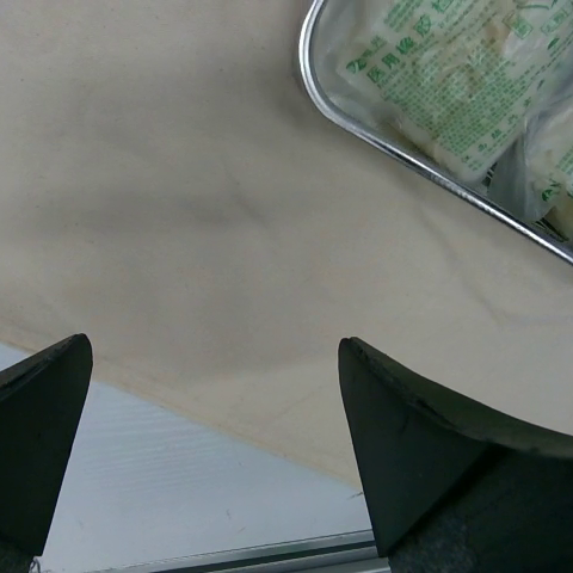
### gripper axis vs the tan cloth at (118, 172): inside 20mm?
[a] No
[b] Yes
a

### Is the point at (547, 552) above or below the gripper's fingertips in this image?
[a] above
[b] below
b

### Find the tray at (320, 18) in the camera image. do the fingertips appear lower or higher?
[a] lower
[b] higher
a

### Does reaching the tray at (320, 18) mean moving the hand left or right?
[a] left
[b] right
b

